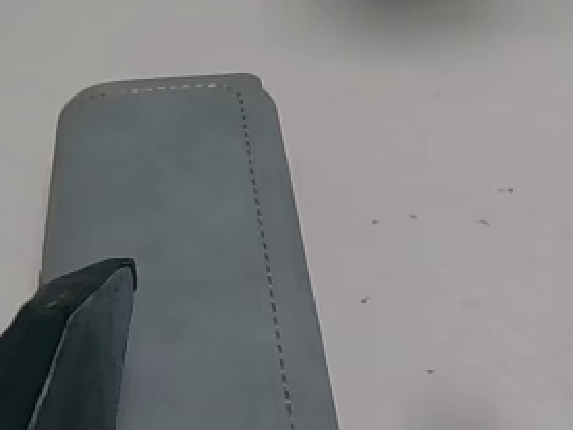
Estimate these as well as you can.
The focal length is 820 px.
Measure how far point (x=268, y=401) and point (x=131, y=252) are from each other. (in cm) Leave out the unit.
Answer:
4.7
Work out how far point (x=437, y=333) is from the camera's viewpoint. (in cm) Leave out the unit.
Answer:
18.8
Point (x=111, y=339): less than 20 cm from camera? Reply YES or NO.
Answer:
YES
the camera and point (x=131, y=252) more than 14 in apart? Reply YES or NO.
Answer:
NO
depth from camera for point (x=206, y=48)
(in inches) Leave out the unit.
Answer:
11.0
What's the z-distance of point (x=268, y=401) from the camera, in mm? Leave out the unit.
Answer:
147
